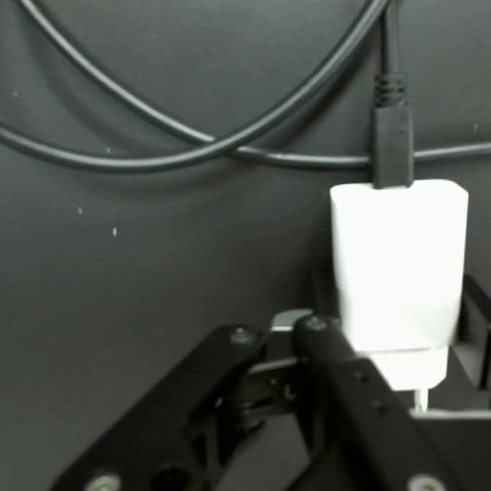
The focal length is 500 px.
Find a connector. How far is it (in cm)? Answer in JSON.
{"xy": [392, 146], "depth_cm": 14.4}
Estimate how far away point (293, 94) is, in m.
0.154
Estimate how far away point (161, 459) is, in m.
0.082
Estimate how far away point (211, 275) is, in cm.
18.0
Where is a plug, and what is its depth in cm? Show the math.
Position in the image: (400, 266)
Opposite edges: (398, 187), (408, 390)
Size in the image = sqrt((408 - 398)^2 + (390 - 187)^2) = 203 px
Physical size: about 6.5 cm
Depth = focal length * physical size / size in the image = 500 * 6.5 / 203 = 16.0 cm
